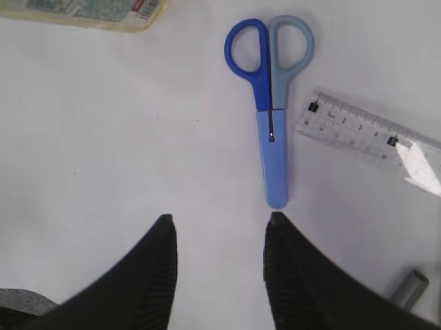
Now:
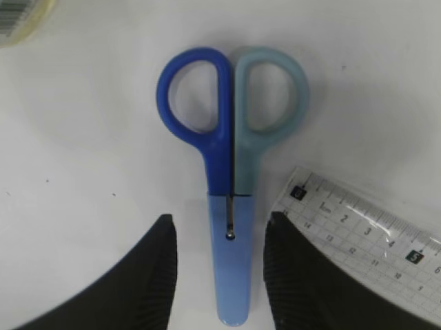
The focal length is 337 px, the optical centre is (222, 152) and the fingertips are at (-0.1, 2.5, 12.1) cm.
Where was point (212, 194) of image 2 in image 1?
[259, 111]
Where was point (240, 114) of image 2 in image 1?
[273, 57]
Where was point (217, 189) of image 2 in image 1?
[261, 107]
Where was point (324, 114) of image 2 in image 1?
[325, 52]
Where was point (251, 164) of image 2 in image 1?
[282, 89]
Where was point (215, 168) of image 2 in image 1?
[260, 93]
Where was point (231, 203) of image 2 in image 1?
[271, 115]
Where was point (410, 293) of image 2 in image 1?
[393, 169]
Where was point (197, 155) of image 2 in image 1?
[248, 86]
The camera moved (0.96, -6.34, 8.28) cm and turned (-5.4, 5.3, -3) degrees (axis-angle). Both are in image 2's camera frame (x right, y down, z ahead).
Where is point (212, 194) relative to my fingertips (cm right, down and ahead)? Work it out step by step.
Match in image 1: (259, 111)
Lens distortion: small
Corrected for the turn = (259, 111) rotated by (5.4, -5.3, 3) degrees = (231, 80)
Disparity in y = 80 - 194 = -114 px
Pixels from centre = 80 - 152 = -72 px
Depth = (focal length * move down - pixels from centre * move ahead) / disparity = (337 * (-6.34) - (-72) * 8.28) / (-114) = (-2136.58 - (-596.16)) / (-114) = -1540.42 / (-114) = 13.5 cm
Right of the camera = (x - centre x) * depth / focal length = (212 - 222) * 13.5 / 337 = -0.4 cm
Down from the camera = (y - centre y) * depth / focal length = (194 - 152) * 13.5 / 337 = 1.7 cm
Offset = (right, down, depth) - fingertips = (-0.4, 1.7, 13.5) - (-0.1, 2.5, 12.1) = (-0.3, -0.8, 1.4) cm
Between the fingers? no
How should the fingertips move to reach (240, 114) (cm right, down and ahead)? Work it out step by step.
Match in image 1: (273, 57)
Lens distortion: small
Corrected for the turn = (273, 57) rotated by (5.4, -5.3, 3) degrees = (248, 25)
Disparity in y = 25 - 114 = -89 px
Pixels from centre = 25 - 152 = -127 px
Depth = (focal length * move down - pixels from centre * move ahead) / disparity = (337 * (-6.34) - (-127) * 8.28) / (-89) = (-2136.58 - (-1051.56)) / (-89) = -1085.02 / (-89) = 12.2 cm
Right of the camera = (x - centre x) * depth / focal length = (240 - 222) * 12.2 / 337 = 0.7 cm
Down from the camera = (y - centre y) * depth / focal length = (114 - 152) * 12.2 / 337 = -1.4 cm
Offset = (right, down, depth) - fingertips = (0.7, -1.4, 12.2) - (-0.1, 2.5, 12.1) = (0.8, -3.9, 0.1) cm
Between the fingers? no
